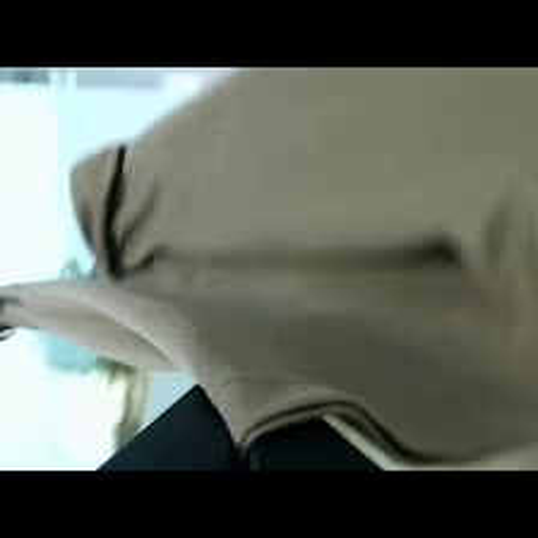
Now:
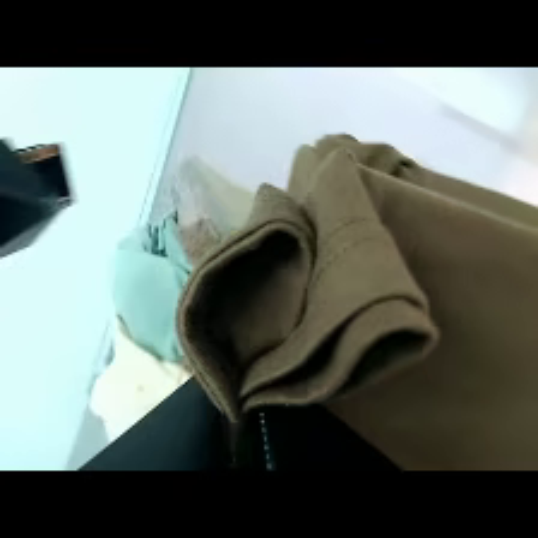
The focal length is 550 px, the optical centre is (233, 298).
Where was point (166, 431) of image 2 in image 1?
on the gripper
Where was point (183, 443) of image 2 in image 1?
on the gripper
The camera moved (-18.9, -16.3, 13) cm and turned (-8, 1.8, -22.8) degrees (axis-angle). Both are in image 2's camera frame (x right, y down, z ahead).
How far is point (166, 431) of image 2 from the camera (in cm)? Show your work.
Same point in image 1: it moves with the camera, so can't triangulate
Estimated depth ≈ 13.9 cm
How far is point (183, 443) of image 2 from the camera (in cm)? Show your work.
Same point in image 1: it moves with the camera, so can't triangulate
Estimated depth ≈ 13.3 cm
